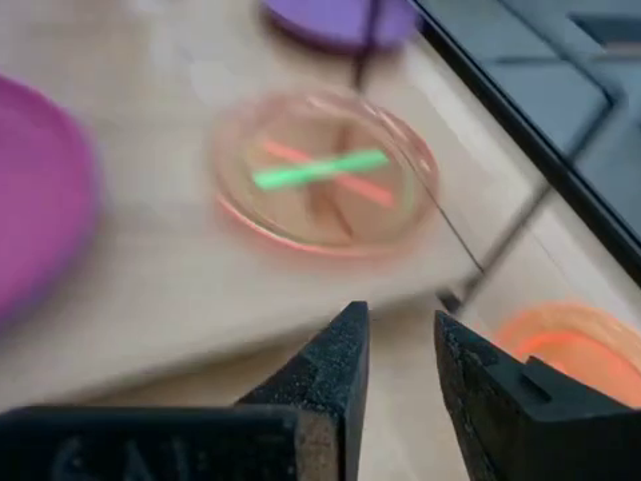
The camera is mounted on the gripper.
3D distance between pixel (290, 265) and pixel (275, 314): 32 mm
pixel (550, 103) depth from viewpoint: 2039 mm
pixel (142, 404) depth value: 232 mm
lens-to-pixel (290, 265) distance: 249 mm
farthest of pixel (550, 458) and pixel (275, 314): pixel (275, 314)
pixel (357, 257) z distance from camera: 259 mm
pixel (357, 257) → pixel (398, 445) length: 109 mm
pixel (398, 445) z distance from camera: 239 mm
